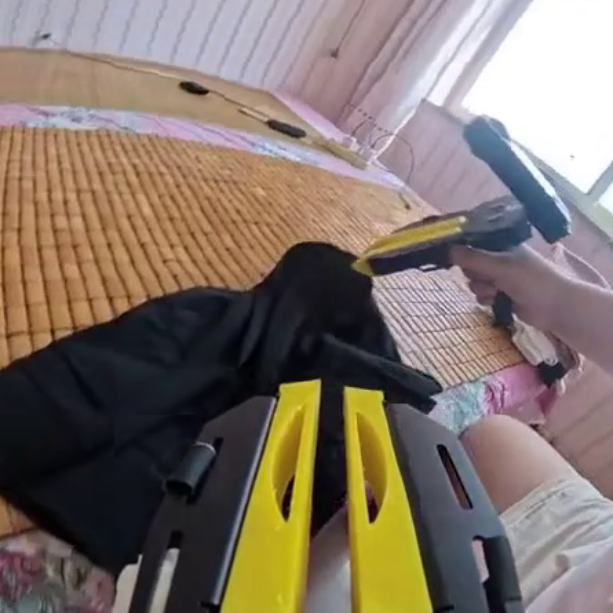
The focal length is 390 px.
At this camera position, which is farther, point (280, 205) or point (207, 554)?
point (280, 205)

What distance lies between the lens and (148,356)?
380mm

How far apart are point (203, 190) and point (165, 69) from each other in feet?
3.988

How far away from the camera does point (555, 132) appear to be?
5.504 ft

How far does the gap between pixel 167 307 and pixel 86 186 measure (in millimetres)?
345

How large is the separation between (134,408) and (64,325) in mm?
136

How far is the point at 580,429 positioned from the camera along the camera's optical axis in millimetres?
1387

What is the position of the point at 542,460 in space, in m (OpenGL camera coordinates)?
(0.306, -0.191, -0.416)

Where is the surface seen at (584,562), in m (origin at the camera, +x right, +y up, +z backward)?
(0.241, -0.212, -0.229)

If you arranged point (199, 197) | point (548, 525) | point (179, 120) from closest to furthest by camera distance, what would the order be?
point (548, 525) < point (199, 197) < point (179, 120)

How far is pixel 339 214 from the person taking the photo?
962 mm

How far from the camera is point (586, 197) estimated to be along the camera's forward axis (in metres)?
1.609

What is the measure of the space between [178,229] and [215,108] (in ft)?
2.903

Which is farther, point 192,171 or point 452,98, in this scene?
point 452,98

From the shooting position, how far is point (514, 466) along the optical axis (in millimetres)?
418

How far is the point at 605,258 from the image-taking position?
1.529m

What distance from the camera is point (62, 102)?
861 mm

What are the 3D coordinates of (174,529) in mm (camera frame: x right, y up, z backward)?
(-28, -44, -69)

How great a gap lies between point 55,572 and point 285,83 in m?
2.296

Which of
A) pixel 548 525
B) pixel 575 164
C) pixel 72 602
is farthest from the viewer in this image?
pixel 575 164

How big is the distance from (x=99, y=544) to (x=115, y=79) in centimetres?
145.4

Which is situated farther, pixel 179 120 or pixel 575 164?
pixel 575 164

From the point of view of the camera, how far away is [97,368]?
0.339 metres
